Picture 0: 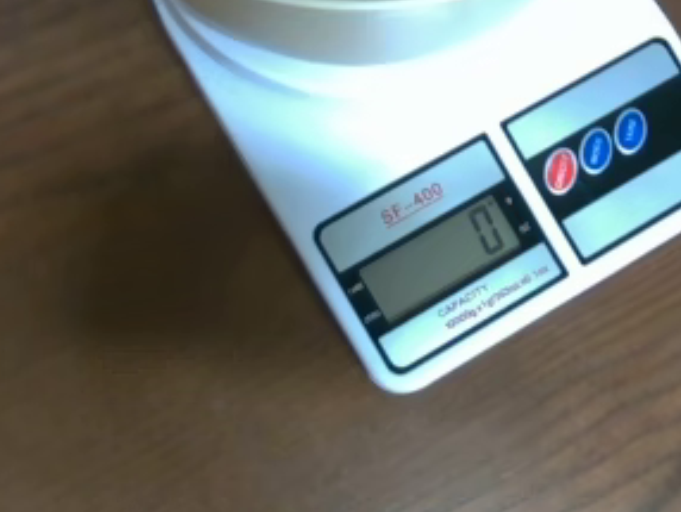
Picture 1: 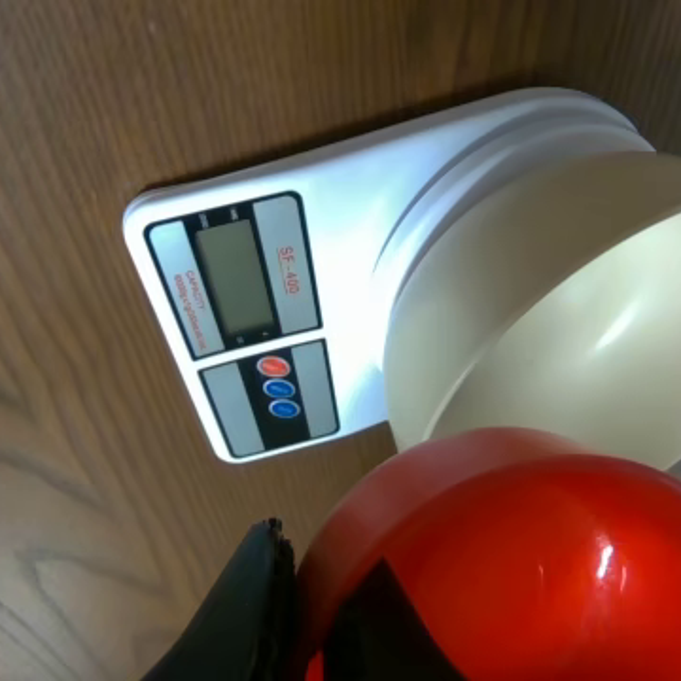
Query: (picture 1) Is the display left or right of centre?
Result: left
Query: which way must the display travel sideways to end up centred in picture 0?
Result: left
